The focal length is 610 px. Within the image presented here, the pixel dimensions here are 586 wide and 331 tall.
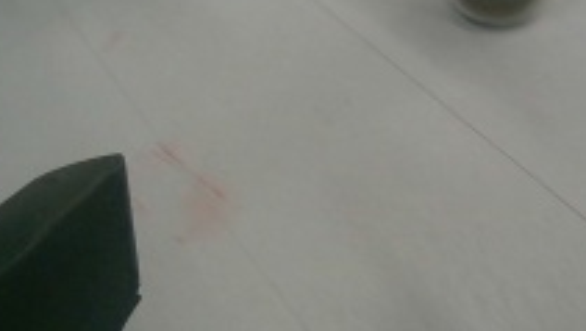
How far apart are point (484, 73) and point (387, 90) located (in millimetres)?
39

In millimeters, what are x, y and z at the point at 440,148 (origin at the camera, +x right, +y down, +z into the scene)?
(55, -6, 218)

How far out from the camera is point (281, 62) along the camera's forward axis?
26.1cm

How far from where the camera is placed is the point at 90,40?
299 mm

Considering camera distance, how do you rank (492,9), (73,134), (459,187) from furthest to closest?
(73,134)
(492,9)
(459,187)

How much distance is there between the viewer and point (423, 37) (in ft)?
0.81

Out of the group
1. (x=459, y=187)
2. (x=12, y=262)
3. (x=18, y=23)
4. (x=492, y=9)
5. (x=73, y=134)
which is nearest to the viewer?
(x=12, y=262)

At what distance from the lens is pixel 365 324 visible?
194 millimetres

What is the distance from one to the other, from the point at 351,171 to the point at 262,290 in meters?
0.05

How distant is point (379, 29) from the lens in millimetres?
256

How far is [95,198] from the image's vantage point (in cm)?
8.2

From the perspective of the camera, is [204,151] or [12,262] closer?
[12,262]

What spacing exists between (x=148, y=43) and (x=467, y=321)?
19.1 cm

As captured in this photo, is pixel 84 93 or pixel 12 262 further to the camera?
pixel 84 93

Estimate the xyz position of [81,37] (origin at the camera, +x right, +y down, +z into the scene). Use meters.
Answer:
(-0.100, -0.062, 0.302)

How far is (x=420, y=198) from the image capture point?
0.21m

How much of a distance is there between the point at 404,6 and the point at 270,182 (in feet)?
0.32

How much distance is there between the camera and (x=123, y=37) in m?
0.29

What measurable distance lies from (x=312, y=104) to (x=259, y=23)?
56 millimetres

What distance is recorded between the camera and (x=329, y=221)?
21.6cm

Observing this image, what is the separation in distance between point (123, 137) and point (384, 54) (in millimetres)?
114

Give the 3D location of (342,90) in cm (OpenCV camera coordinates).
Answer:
(2.1, -3.1, 24.4)

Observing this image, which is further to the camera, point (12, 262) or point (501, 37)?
point (501, 37)
